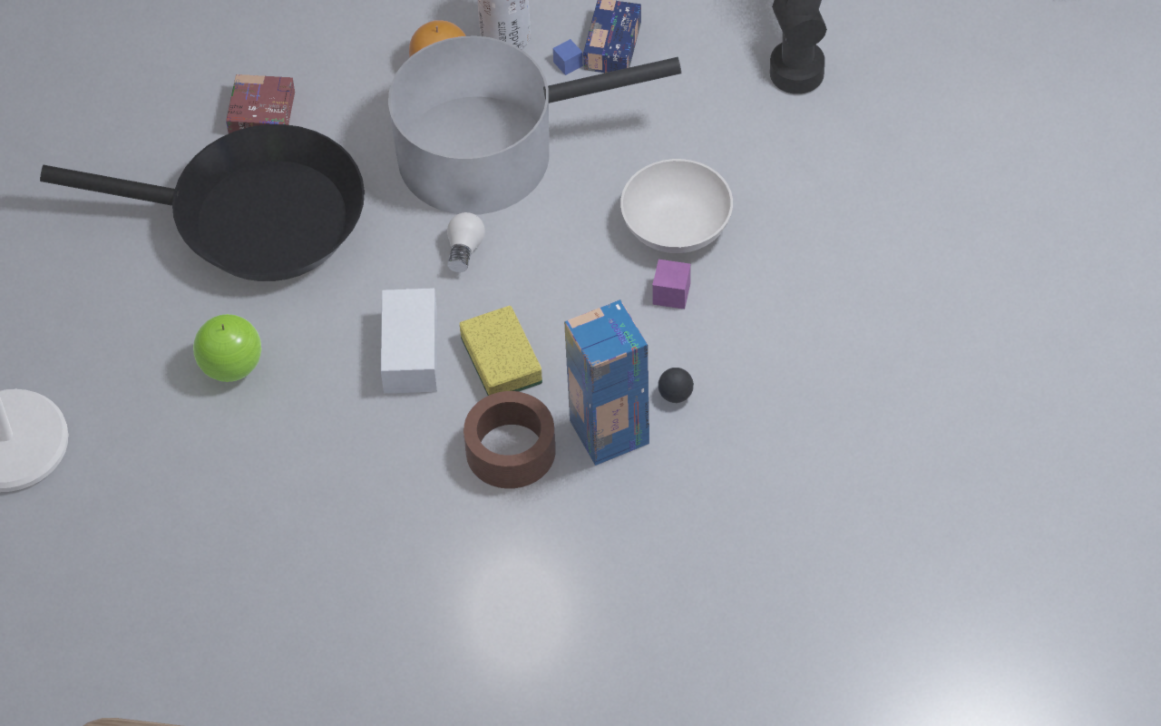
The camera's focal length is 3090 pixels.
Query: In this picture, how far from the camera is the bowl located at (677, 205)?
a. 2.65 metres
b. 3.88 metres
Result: b
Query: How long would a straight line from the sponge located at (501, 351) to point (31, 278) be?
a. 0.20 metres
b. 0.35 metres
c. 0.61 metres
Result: c
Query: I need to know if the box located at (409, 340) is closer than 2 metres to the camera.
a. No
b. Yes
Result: a
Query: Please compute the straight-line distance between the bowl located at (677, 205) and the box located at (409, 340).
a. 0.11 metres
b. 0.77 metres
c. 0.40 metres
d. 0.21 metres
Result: c
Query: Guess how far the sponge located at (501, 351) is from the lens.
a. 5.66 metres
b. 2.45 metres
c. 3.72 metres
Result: c
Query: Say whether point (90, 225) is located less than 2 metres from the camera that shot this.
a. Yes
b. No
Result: b
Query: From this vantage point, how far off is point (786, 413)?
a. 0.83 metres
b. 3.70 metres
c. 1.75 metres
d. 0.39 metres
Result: b
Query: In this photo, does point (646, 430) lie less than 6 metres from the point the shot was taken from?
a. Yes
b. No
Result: a
